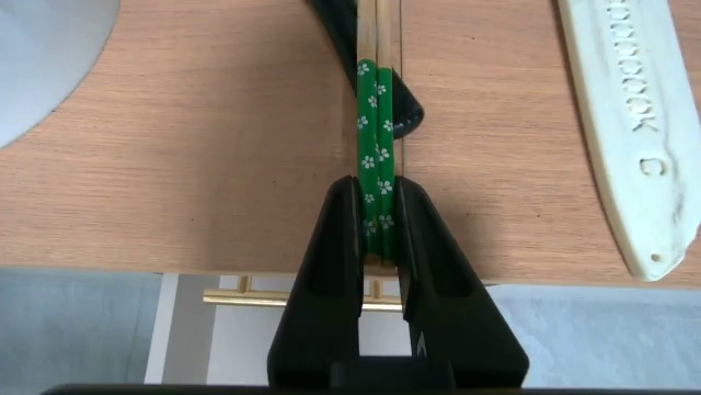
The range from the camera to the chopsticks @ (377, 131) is 13.5 cm.
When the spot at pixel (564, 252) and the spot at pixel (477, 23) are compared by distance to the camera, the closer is the spot at pixel (564, 252).
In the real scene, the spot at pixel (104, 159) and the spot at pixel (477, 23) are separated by 17.5 cm, point to point.
